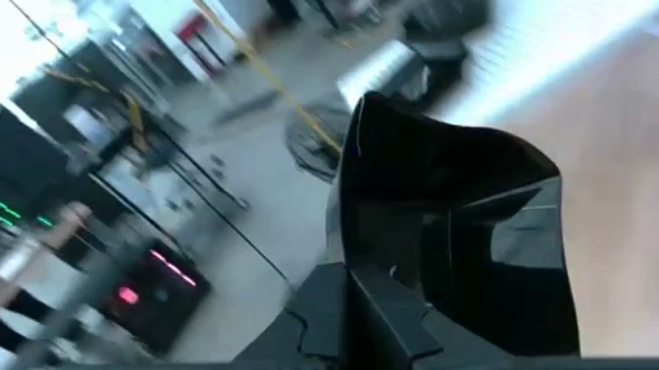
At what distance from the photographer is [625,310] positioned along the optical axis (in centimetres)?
29.9

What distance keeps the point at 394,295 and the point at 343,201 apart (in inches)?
1.66

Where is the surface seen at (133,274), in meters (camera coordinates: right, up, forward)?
(-1.074, -0.489, 2.212)

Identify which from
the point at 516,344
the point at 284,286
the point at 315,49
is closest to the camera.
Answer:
the point at 516,344

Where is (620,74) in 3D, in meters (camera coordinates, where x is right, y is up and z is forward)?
(0.308, 0.117, 0.470)

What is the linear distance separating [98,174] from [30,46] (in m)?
1.29

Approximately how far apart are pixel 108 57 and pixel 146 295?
1.47 m

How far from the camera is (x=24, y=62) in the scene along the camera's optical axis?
293.0cm

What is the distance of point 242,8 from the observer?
554.3cm

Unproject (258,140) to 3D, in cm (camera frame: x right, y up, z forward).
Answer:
(-67.5, 41.2, 392.0)

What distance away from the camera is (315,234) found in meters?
2.23

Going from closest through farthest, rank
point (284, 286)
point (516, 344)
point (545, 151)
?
1. point (516, 344)
2. point (545, 151)
3. point (284, 286)

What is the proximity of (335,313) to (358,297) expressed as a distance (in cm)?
1.4

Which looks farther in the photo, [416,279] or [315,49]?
[315,49]

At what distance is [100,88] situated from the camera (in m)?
2.38

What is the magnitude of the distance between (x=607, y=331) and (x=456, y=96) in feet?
0.64

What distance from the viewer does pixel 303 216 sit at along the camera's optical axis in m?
2.45

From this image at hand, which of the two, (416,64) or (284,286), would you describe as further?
(284,286)

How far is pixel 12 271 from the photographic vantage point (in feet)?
6.75

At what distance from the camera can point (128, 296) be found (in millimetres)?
2175

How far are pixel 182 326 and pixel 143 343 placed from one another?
8.77 inches

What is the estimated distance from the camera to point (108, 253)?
2338mm

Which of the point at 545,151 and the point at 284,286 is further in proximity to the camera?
the point at 284,286
